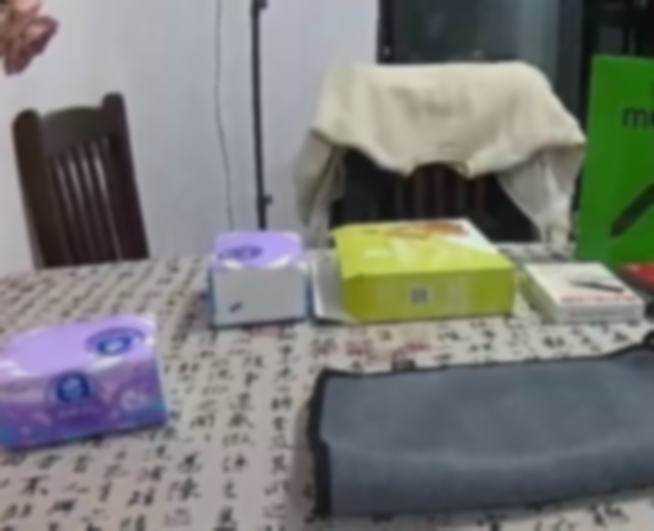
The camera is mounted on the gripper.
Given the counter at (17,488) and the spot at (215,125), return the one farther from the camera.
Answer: The spot at (215,125) is the farther one.
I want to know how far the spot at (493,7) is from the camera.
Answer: Approximately 216 centimetres.
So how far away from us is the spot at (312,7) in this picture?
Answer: It's about 197 centimetres away.
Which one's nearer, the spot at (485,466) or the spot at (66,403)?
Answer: The closer one is the spot at (485,466).
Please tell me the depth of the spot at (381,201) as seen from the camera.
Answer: About 159 centimetres.
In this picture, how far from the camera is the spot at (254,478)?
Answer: Around 42 centimetres.
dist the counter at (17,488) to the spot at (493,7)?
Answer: Looks like 217 centimetres.
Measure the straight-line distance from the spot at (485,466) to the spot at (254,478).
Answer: ~15 centimetres
